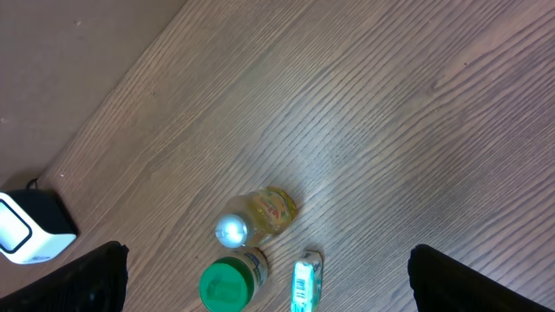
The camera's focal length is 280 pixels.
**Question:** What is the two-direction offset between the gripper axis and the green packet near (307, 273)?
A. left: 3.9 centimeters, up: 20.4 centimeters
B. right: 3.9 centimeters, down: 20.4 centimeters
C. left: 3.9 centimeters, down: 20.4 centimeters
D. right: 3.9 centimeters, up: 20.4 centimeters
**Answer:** B. right: 3.9 centimeters, down: 20.4 centimeters

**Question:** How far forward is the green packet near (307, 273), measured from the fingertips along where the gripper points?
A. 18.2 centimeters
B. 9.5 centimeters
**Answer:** A. 18.2 centimeters

